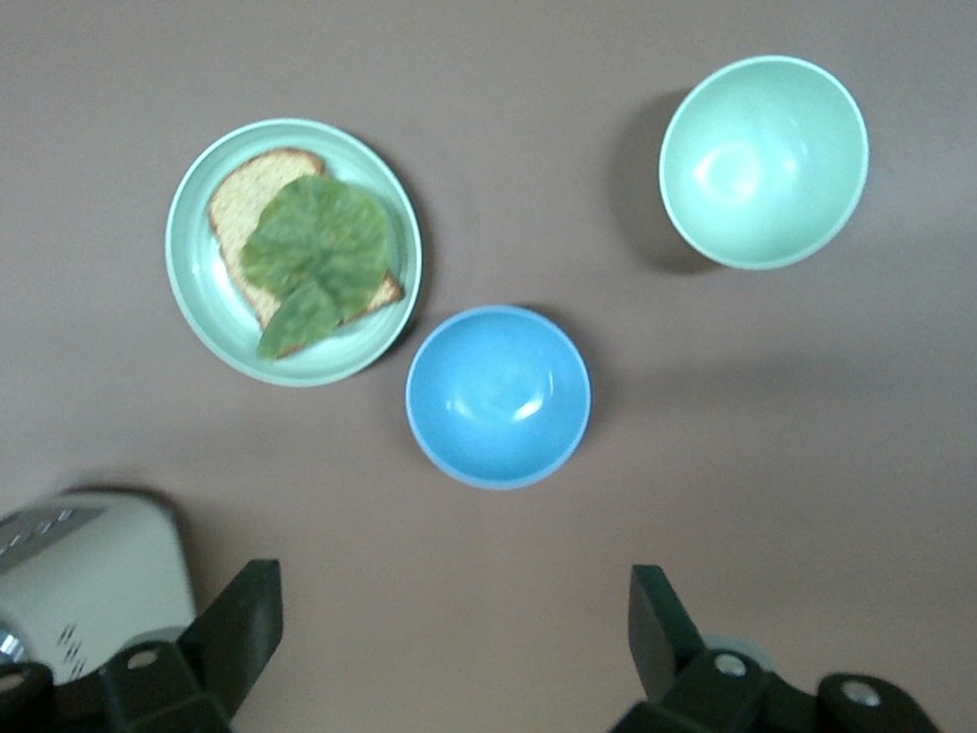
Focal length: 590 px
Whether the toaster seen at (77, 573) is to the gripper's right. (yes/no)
No.
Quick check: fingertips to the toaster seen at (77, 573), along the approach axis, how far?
23.8cm.
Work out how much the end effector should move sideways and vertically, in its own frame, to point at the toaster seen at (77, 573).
Left: 28.2cm; down: 9.9cm.
